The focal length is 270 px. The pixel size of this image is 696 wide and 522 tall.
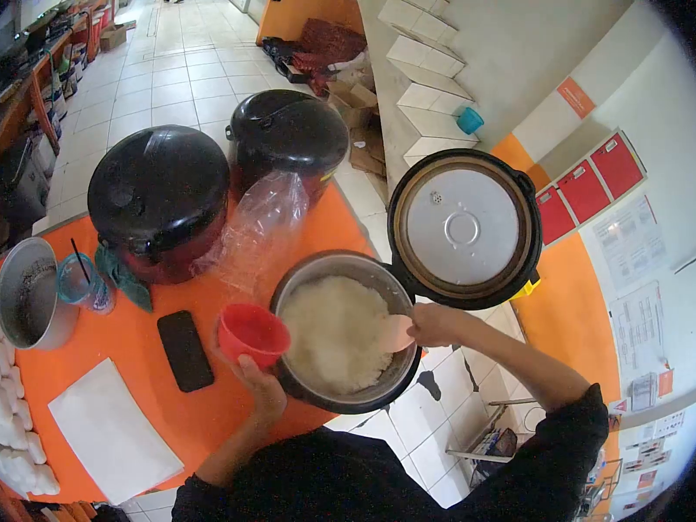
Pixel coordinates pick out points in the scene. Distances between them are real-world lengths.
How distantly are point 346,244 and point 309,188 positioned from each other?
16.4cm

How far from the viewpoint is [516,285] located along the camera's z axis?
1.254ft

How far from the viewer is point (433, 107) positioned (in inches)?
69.59

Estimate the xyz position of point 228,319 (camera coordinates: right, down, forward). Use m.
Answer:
(-0.158, 0.078, 0.324)

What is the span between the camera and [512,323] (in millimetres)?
2202

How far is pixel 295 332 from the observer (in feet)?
1.317

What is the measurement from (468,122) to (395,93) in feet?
2.561

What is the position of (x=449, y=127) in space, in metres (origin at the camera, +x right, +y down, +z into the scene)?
(0.852, -1.095, 1.897)

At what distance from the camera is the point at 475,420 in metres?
1.568

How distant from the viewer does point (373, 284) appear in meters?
0.477

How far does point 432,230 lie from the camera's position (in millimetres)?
431

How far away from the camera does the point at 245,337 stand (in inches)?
12.28

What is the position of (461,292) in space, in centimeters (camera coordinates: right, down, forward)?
(20.1, 5.5, 44.1)

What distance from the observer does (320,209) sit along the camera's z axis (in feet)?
1.893
